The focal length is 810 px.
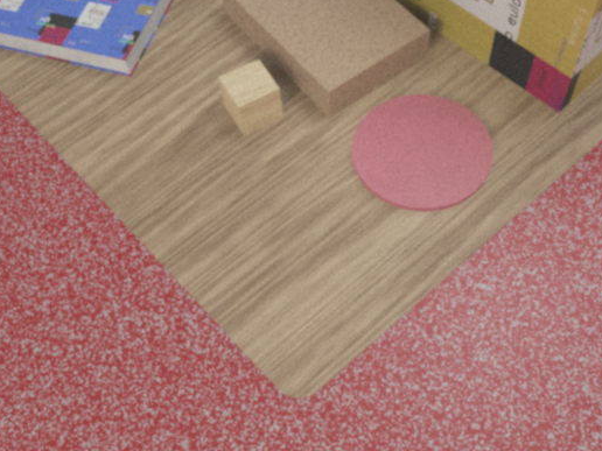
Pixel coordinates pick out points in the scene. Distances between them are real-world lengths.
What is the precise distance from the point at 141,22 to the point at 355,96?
0.571 feet

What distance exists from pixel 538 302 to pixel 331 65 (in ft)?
0.70

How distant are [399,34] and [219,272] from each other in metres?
0.21

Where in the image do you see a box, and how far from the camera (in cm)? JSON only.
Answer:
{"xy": [326, 26], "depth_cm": 58.9}

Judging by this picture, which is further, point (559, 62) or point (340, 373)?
point (559, 62)

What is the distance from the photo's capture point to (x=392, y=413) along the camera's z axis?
0.47 metres

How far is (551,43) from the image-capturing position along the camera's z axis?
0.54 metres

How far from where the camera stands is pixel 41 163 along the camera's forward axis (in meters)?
0.58

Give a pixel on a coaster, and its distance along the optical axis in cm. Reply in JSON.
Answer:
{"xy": [421, 153], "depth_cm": 55.8}

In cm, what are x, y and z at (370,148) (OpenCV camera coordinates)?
(4.8, -5.3, 56.3)

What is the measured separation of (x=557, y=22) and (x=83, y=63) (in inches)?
13.65

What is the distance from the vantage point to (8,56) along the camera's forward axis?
2.075ft

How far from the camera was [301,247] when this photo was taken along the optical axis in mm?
530

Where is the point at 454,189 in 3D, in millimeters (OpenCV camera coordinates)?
(103, -24, 541)

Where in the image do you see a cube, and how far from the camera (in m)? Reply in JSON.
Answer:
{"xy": [251, 97], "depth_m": 0.556}

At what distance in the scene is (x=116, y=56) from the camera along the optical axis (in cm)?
60.0

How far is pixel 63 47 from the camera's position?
0.61m

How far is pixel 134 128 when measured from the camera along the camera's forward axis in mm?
589
